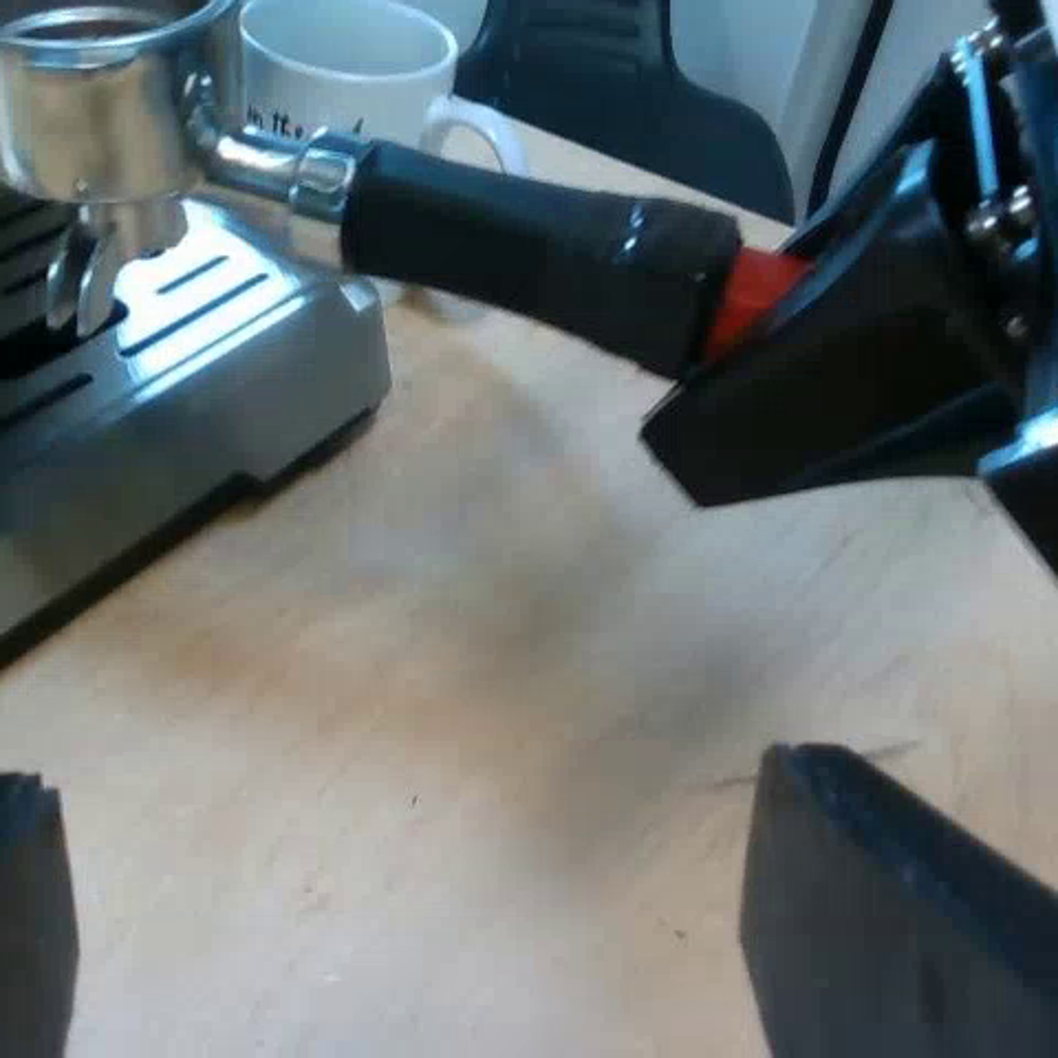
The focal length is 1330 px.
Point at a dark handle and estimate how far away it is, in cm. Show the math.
Pixel: (624, 274)
Opposite edges: (356, 179), (717, 302)
Apparent span = √((717 - 356)² + (302 - 179)²) = 381 px
True span ≈ 7.0 cm
Distance from the camera = focal length · true span / apparent span = 1330 · 7.0 / 381 = 24.4 cm
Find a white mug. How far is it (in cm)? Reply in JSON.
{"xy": [375, 93], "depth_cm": 46.0}
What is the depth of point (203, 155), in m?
0.260
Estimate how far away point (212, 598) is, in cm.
39.3
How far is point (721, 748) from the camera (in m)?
0.374
